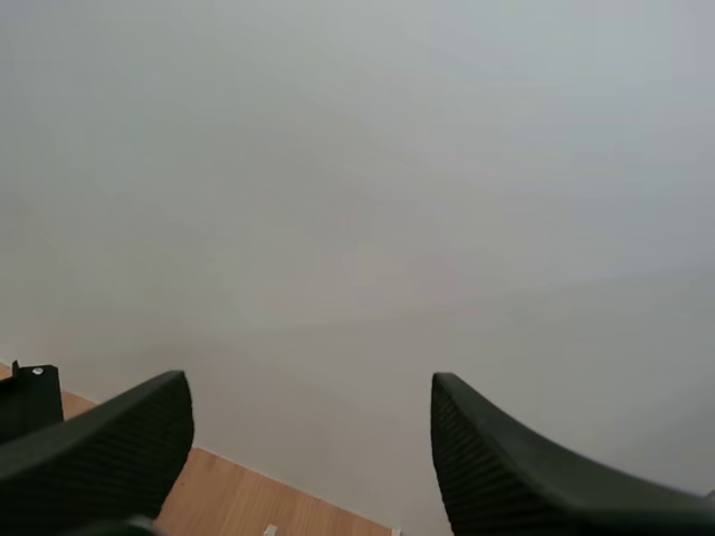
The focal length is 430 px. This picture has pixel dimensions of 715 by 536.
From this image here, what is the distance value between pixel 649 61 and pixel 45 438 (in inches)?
14.34

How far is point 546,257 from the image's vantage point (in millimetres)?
365

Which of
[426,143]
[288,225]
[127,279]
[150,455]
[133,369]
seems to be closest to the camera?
[150,455]

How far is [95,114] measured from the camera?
0.385 m

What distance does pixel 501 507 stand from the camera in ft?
0.230

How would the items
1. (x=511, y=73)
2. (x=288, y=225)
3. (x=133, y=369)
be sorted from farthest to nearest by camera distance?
(x=133, y=369), (x=288, y=225), (x=511, y=73)

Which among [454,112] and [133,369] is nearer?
[454,112]

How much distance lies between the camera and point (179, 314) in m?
0.487

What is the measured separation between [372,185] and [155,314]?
0.992ft

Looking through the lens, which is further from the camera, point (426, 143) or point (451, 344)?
point (451, 344)

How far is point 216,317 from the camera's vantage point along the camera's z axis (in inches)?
18.78

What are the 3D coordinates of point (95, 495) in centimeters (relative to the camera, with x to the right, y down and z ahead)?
(-4.7, 4.0, 7.6)

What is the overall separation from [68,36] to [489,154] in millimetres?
358

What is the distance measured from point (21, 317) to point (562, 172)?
641 millimetres

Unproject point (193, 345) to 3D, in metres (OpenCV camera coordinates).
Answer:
(-0.195, 0.086, 0.507)

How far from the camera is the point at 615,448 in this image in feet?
1.496

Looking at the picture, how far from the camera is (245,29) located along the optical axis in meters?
0.326

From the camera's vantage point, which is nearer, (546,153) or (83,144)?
(546,153)

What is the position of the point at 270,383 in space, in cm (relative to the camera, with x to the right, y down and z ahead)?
(-10.6, 13.1, 51.1)

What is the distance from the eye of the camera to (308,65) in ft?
1.076

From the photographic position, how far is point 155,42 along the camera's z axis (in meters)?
0.344

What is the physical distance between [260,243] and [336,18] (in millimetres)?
205

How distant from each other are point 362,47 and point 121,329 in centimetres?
42.6
